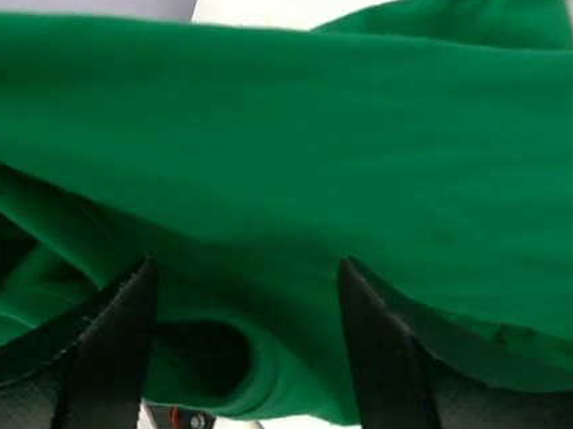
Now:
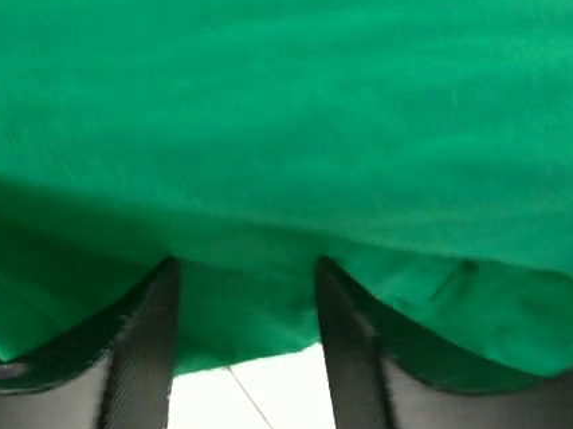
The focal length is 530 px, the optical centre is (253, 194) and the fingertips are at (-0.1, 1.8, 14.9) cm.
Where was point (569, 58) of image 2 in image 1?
out of view
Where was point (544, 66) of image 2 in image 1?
[571, 192]
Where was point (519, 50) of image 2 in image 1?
[553, 179]
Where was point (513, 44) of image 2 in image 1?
[548, 176]
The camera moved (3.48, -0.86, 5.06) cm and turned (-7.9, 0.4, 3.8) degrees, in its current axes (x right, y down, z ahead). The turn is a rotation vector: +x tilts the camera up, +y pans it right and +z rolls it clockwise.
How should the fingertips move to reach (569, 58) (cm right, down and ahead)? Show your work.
In image 1: out of view, so can't triangulate
Estimated depth ≈ 13.2 cm
Right of the camera = (x − centre x) × depth / focal length = (569 − 253) × 13.2 / 530 = 7.9 cm
Down from the camera = (y − centre y) × depth / focal length = (58 − 194) × 13.2 / 530 = -3.4 cm
Offset = (right, down, depth) − fingertips = (7.9, -3.4, 13.2) − (-0.1, 1.8, 14.9) = (8.0, -5.2, -1.7) cm
Between the fingers? no
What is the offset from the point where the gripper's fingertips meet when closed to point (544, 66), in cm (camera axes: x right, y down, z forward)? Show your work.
In image 1: (571, 192)
Lens distortion: too large to triangulate
Estimated depth ≈ 13.0 cm
Right of the camera = (x − centre x) × depth / focal length = (544 − 253) × 13.0 / 530 = 7.1 cm
Down from the camera = (y − centre y) × depth / focal length = (66 − 194) × 13.0 / 530 = -3.1 cm
Offset = (right, down, depth) − fingertips = (7.1, -3.1, 13.0) − (-0.1, 1.8, 14.9) = (7.2, -4.9, -1.9) cm
Between the fingers? no
